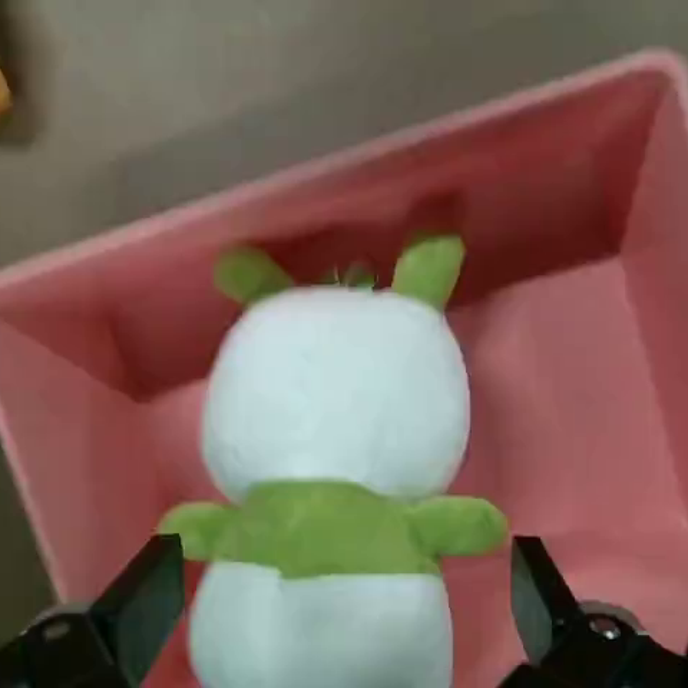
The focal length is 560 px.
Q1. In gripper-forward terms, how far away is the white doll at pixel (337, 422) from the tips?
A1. 5.7 cm.

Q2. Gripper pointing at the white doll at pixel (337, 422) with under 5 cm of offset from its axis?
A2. Yes.

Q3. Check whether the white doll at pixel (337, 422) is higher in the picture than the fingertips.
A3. Yes.

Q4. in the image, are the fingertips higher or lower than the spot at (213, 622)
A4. Higher.

